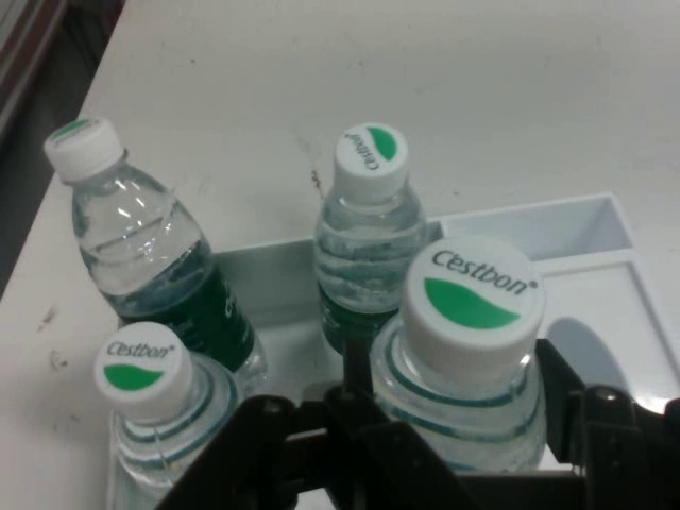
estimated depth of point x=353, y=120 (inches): 22.0
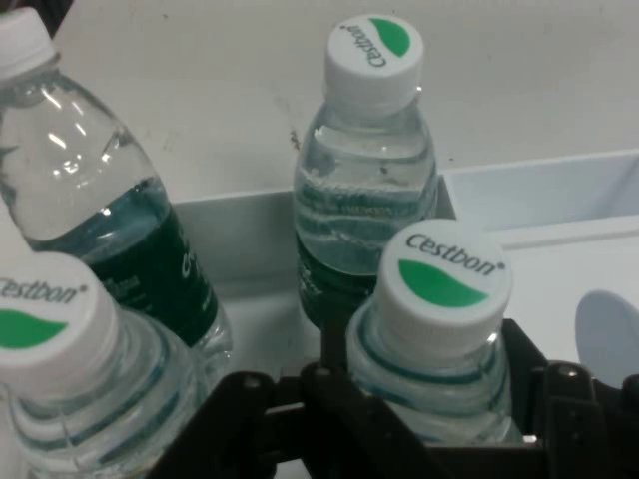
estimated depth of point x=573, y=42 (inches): 19.6
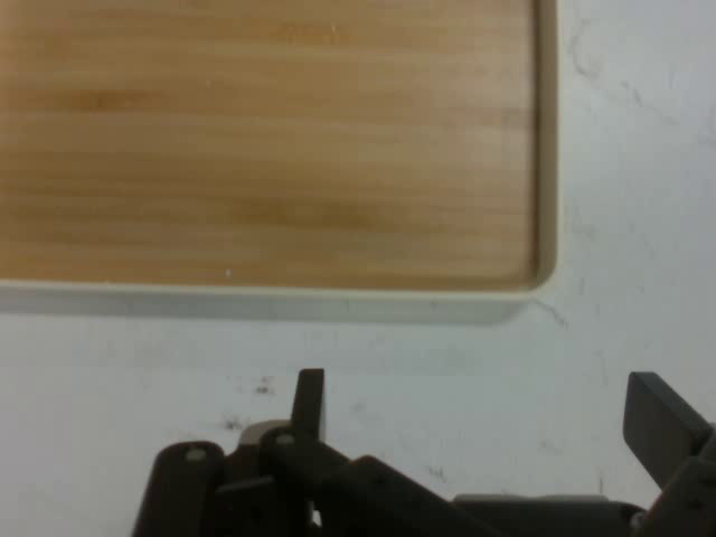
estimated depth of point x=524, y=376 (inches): 13.2
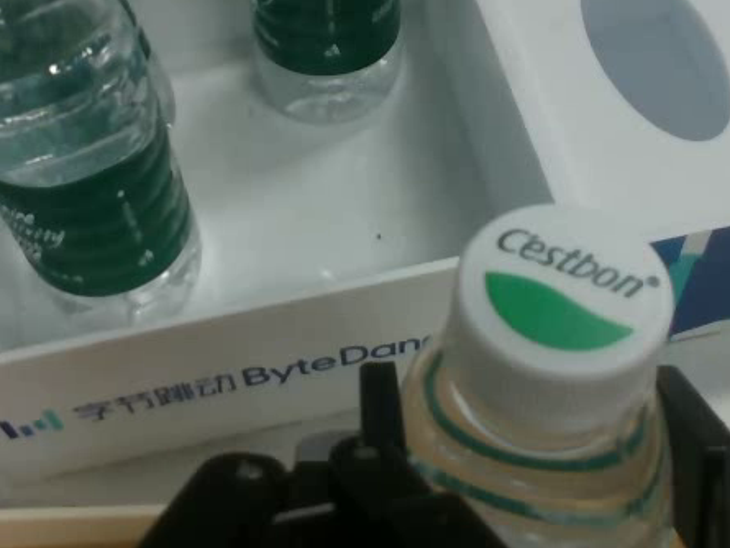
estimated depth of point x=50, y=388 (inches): 11.8
